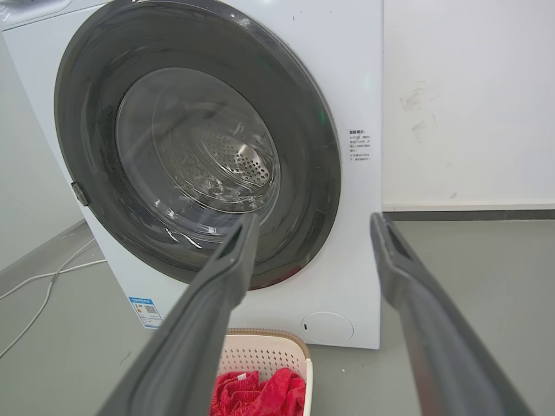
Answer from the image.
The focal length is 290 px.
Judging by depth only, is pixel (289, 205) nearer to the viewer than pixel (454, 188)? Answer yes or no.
yes
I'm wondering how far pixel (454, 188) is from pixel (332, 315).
705 millimeters
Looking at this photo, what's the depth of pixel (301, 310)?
614 millimeters
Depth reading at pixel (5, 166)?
1110 millimeters
